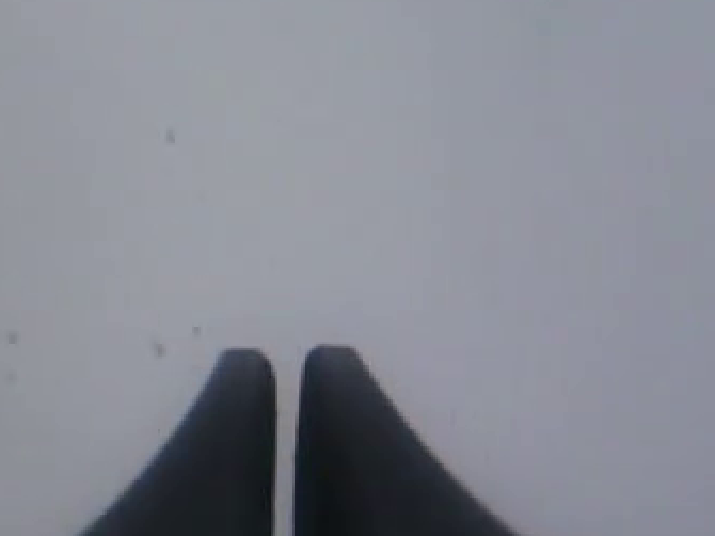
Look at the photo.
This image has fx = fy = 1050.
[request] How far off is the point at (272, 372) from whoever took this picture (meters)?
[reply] Around 0.107 meters.
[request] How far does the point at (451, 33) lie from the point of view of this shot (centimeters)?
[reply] Around 66.6 centimeters.
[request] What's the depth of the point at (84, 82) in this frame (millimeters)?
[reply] Around 675 millimeters.
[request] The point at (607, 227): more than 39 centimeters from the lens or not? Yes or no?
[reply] Yes.
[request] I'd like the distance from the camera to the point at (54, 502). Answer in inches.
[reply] Around 26.5 inches.
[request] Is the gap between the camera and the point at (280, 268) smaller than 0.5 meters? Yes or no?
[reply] No.
